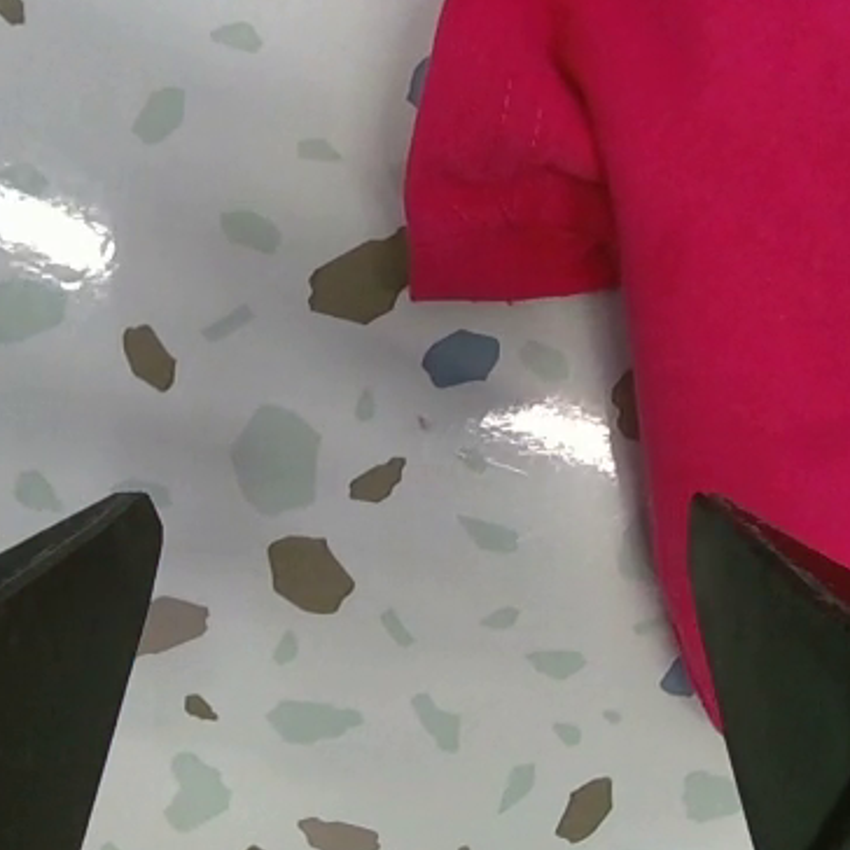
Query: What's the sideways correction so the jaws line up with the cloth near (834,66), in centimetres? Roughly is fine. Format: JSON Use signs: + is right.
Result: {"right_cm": 8}
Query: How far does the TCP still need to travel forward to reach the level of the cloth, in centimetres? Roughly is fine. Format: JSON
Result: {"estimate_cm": 8}
